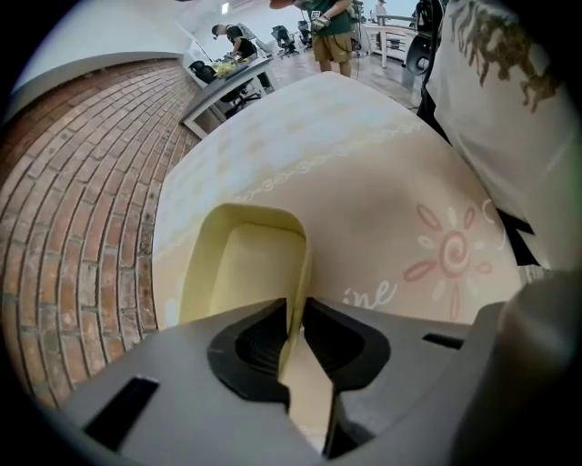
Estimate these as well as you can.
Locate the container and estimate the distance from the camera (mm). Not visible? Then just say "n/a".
(241, 265), 152 mm
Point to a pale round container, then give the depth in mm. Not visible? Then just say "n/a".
n/a
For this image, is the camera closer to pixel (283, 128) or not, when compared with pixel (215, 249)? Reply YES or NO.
NO
